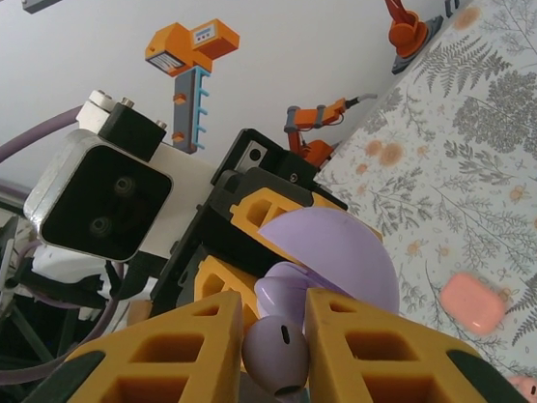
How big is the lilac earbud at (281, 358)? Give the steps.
True size ≈ 1.5 cm
Edge pixels: (246, 336), (308, 375)
Apparent size = √((308 - 246)² + (375 - 336)²) = 73 px
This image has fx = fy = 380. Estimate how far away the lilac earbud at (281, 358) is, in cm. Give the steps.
Depth = focal length × true size / apparent size = 380 × 1.5 / 73 = 7.8 cm
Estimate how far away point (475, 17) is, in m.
0.565
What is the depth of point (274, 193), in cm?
14.9
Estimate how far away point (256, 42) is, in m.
0.617
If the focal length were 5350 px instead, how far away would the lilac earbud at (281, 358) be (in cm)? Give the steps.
Depth = focal length × true size / apparent size = 5350 × 1.5 / 73 = 109.9 cm
